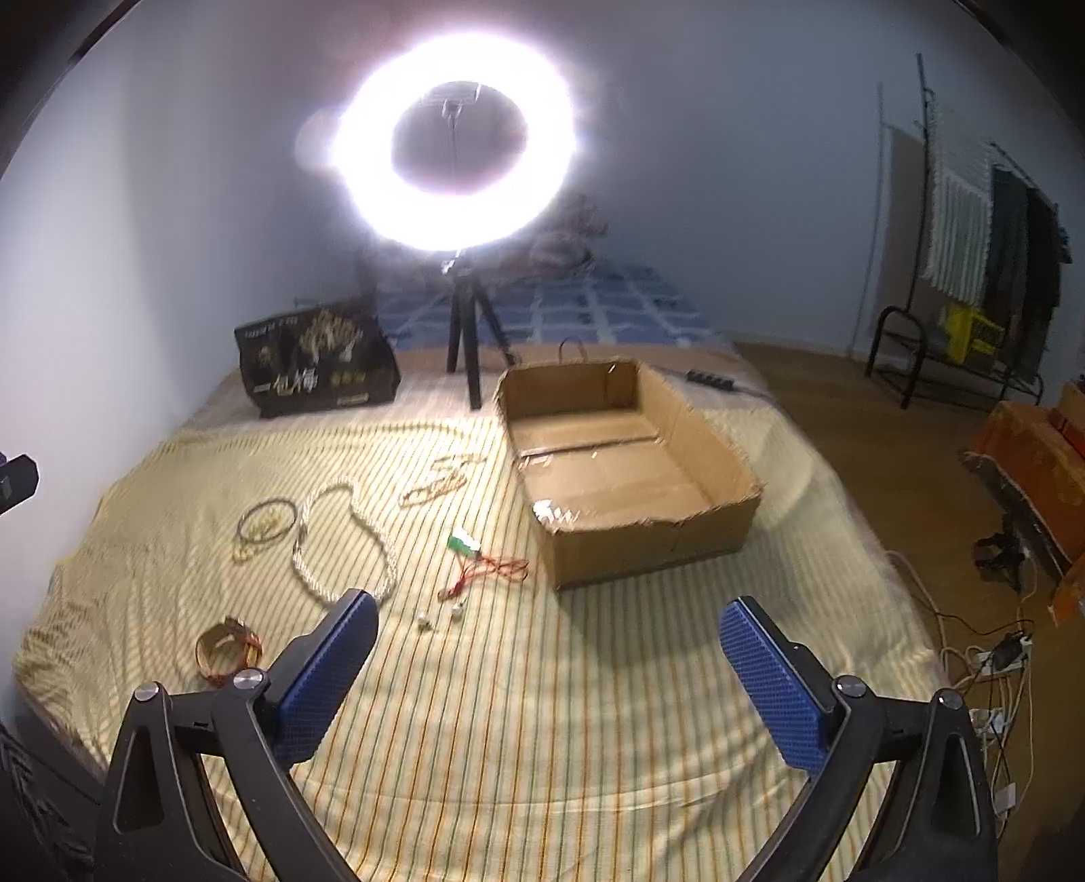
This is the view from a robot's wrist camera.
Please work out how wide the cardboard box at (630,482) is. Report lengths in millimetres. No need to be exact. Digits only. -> 186
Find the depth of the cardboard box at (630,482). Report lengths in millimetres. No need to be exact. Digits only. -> 382
